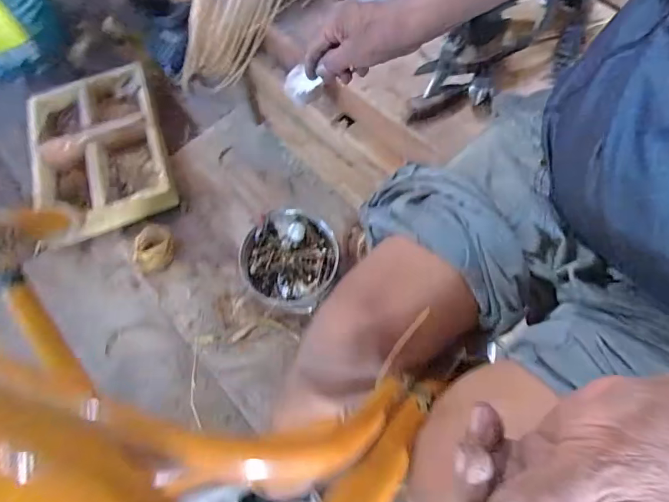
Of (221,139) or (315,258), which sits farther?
(221,139)

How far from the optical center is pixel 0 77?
3.135 feet

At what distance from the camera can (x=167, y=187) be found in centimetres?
81.2

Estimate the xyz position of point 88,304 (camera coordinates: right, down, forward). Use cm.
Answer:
(-43.2, 9.4, 74.0)

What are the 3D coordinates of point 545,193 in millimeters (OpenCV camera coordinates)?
(178, -48, 352)

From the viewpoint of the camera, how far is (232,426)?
2.274 feet

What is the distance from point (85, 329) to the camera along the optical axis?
2.343 ft

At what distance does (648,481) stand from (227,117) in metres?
0.913

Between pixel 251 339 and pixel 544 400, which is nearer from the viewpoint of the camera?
pixel 544 400

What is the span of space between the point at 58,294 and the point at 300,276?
0.419 meters

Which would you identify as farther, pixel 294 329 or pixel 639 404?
pixel 294 329

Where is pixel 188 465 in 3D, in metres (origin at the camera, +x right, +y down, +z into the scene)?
(-0.070, 0.102, 0.201)

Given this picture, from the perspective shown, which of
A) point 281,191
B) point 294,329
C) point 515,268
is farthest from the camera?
point 281,191

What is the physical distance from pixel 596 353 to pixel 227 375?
0.573 metres

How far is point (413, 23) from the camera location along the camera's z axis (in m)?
0.379

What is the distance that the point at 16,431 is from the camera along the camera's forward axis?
6.60 inches

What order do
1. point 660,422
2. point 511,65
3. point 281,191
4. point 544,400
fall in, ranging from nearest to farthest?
point 660,422 → point 544,400 → point 511,65 → point 281,191

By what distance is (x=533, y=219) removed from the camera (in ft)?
1.152

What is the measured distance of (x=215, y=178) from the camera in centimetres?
86.3

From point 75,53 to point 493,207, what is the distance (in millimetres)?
1103

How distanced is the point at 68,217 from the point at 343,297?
1.376 ft

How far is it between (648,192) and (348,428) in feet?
0.775

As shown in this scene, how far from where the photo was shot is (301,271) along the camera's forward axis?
76.9 centimetres
